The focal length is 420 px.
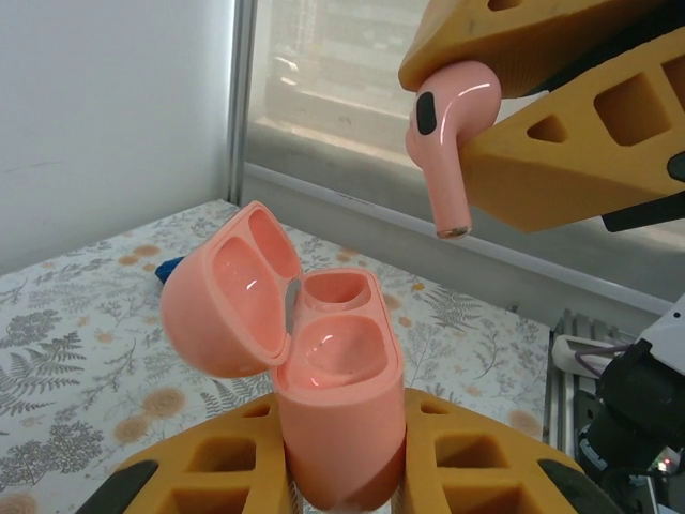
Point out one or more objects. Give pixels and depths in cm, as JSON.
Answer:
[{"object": "pink charging case", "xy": [338, 396], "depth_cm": 6.0}]

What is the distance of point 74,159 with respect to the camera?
2.112 ft

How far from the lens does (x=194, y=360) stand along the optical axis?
0.061 m

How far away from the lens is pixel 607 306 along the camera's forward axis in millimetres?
752

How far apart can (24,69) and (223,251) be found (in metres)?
0.660

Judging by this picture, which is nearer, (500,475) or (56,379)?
(500,475)

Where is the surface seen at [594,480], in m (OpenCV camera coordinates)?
(0.272, 0.236, 0.442)

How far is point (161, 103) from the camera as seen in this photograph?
0.747 meters

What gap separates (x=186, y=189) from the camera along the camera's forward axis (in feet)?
2.878

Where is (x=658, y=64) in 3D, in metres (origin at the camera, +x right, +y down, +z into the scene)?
(0.054, -0.032, 0.070)

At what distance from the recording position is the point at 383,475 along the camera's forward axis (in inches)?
2.60

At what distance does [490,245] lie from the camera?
0.810 metres

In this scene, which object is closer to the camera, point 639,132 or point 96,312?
point 639,132

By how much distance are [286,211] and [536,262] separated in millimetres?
547

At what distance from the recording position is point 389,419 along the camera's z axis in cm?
6.3

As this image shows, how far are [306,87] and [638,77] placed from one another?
854 millimetres

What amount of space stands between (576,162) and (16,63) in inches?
27.05

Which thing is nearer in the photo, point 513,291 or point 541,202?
point 541,202
